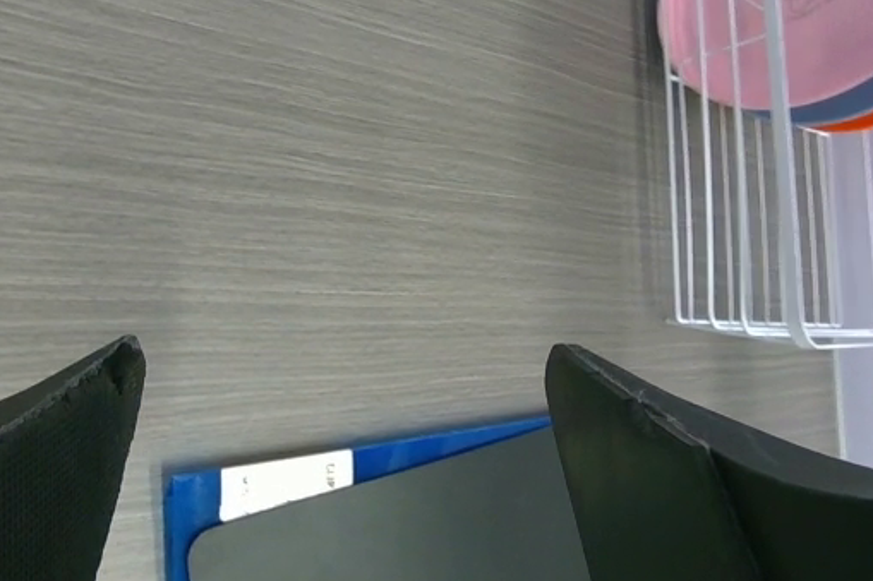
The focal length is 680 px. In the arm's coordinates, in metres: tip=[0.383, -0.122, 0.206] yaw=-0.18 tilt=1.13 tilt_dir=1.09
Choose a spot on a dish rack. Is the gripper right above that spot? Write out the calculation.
Dish rack: pixel (793, 216)
Where the gripper would land: (134, 369)
Gap right in the image ≈ 0.396 m
Gap up in the image ≈ 0.101 m
Image right, in the arm's axes = (cos(yaw), sin(yaw)) = (cos(-0.18), sin(-0.18)) = (0.984, -0.179)
Image up, in the arm's axes = (-sin(yaw), cos(yaw)) = (0.179, 0.984)
Move = gap right · image right + gap up · image up = 0.396 · (0.984, -0.179) + 0.101 · (0.179, 0.984) = (0.408, 0.028) m
New position = tip + move = (0.383, -0.122) + (0.408, 0.028) = (0.791, -0.094) m
Distance to move = √(0.408² + 0.028²) = 0.409 m
Lined up (within 0.02 m)? 0.409 ≥ 0.02, so no
